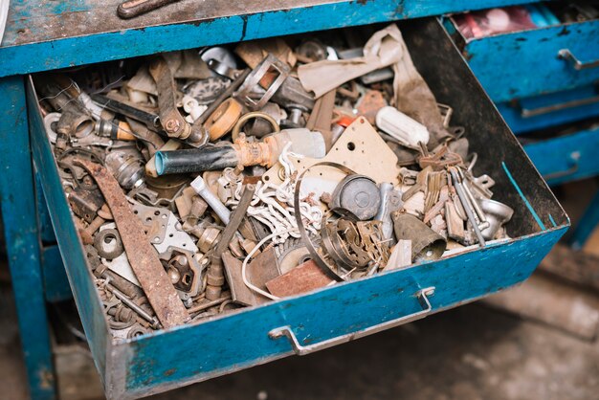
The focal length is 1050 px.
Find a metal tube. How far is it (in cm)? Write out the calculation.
Position in the image: (195, 160)
Edges: (156, 164), (236, 156)
Apparent size = √((236 − 156)² + (164 − 156)²) = 80 px
Physical size ≈ 7.9 cm
Depth = focal length × physical size / apparent size = 1050 × 7.9 / 80 = 103.7 cm
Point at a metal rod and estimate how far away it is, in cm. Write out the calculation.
Position in the image: (466, 206)
Edges: (451, 168), (483, 245)
Apparent size = √((483 − 451)² + (245 − 168)²) = 83 px
Physical size ≈ 8.5 cm
Depth = focal length × physical size / apparent size = 1050 × 8.5 / 83 = 107.5 cm
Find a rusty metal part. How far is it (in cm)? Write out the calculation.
Position in the image: (139, 250)
Edges: (85, 160), (177, 324)
Apparent size = √((177 − 85)² + (324 − 160)²) = 188 px
Physical size ≈ 17.8 cm
Depth = focal length × physical size / apparent size = 1050 × 17.8 / 188 = 99.4 cm
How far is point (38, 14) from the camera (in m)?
1.006
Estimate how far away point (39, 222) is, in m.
1.122
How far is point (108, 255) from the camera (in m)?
0.989
